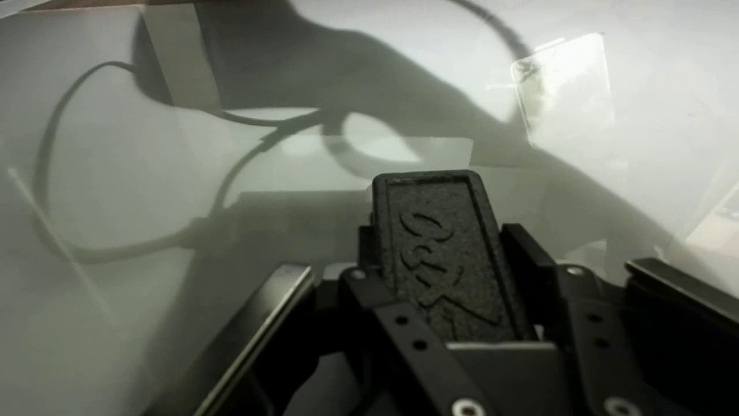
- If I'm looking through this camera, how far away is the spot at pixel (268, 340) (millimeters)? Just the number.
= 95
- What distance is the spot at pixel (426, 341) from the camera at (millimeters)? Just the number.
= 88
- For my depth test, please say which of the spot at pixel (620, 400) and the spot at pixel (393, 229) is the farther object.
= spot at pixel (393, 229)
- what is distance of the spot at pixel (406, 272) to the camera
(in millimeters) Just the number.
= 151
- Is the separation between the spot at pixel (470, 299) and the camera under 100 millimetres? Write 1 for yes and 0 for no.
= 0
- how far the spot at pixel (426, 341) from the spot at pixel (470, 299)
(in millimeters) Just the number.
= 58
